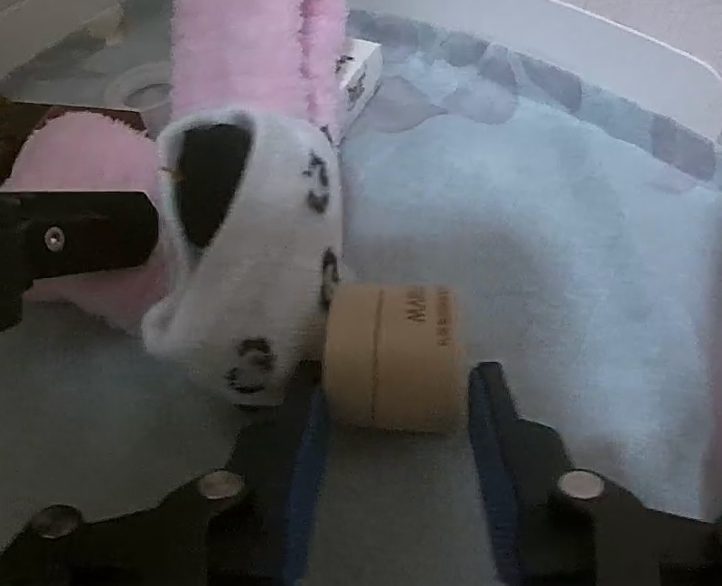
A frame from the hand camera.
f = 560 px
Q: Tell me the distance from the camera to the spot at pixel (120, 564). (in metres)
A: About 0.068 metres
Q: Tell me the distance from the viewpoint to the small tan jar. (in metres)
A: About 0.115 metres
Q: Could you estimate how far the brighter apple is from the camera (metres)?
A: I don't see the brighter apple anywhere in the frame.
Q: Check whether the camera can see a spotted white sock. Write 1 for yes and 0 for no.
A: 1
